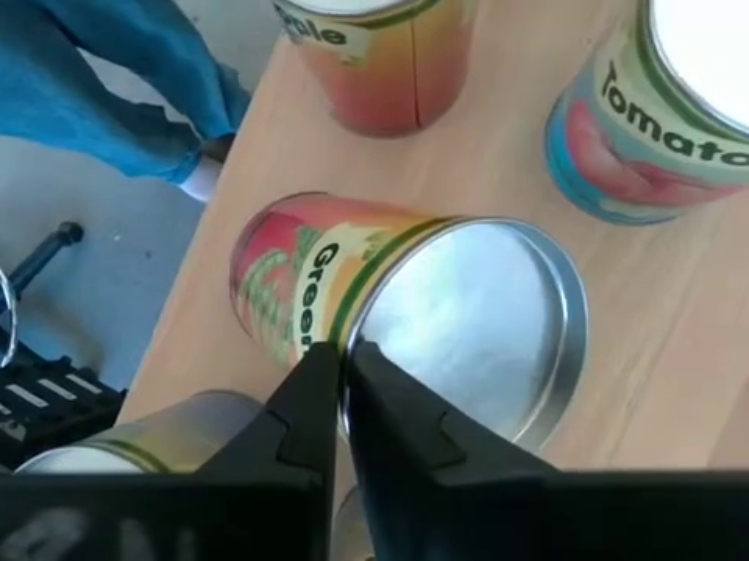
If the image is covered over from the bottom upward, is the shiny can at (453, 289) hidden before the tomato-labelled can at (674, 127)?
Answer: yes
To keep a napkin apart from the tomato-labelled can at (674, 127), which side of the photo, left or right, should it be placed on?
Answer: left
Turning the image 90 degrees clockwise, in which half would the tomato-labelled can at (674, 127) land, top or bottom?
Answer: bottom
